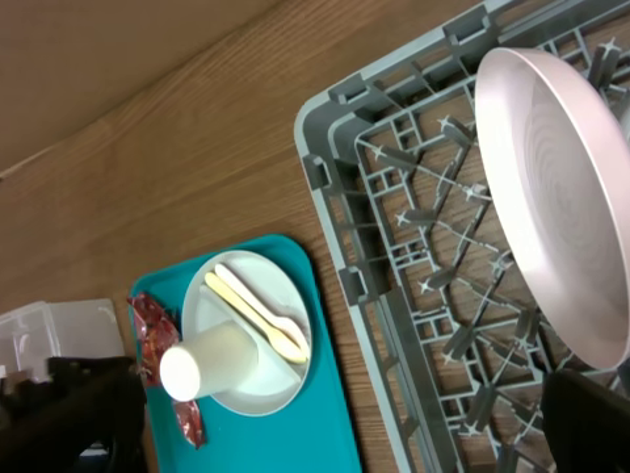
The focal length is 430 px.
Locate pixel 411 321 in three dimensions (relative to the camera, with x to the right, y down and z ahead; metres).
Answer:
(0.090, 0.078, 0.389)

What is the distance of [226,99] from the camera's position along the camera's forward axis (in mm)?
519

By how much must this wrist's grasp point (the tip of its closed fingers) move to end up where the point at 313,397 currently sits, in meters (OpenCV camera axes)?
(-0.007, 0.139, 0.366)

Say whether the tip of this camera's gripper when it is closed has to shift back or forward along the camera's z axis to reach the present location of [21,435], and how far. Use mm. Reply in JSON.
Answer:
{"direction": "back", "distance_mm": 29}

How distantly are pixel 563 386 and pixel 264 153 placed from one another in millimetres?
439

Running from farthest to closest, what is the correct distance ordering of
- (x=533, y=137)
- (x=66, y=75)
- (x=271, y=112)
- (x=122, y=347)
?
1. (x=122, y=347)
2. (x=66, y=75)
3. (x=271, y=112)
4. (x=533, y=137)

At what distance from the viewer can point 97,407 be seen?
3.17 inches

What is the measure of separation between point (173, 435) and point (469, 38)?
1.880ft

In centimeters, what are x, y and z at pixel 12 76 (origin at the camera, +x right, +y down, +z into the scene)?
(-35.9, -19.0, 52.7)

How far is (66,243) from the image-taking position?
0.698 meters

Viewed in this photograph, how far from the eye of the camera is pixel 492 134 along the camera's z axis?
0.292m

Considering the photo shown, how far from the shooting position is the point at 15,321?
0.671m

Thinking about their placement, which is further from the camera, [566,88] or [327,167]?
[327,167]

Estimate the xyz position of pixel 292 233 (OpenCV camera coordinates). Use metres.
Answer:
(-0.024, -0.004, 0.473)

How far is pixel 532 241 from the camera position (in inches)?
12.06

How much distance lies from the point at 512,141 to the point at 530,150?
0.017 meters

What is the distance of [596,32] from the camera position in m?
0.315

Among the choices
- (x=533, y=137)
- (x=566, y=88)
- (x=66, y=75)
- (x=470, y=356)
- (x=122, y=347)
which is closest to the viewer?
(x=566, y=88)

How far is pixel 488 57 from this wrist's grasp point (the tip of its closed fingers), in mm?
216

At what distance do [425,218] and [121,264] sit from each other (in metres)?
0.454

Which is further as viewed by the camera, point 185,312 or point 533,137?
point 185,312

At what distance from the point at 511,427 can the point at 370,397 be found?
13.4 cm

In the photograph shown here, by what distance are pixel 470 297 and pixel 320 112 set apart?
0.676 feet

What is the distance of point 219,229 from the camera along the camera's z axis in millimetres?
528

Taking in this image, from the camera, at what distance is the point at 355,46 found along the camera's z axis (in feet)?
1.406

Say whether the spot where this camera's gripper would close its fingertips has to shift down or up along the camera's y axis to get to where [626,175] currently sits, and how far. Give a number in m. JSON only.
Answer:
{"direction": "up", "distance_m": 0.058}

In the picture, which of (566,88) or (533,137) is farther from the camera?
(533,137)
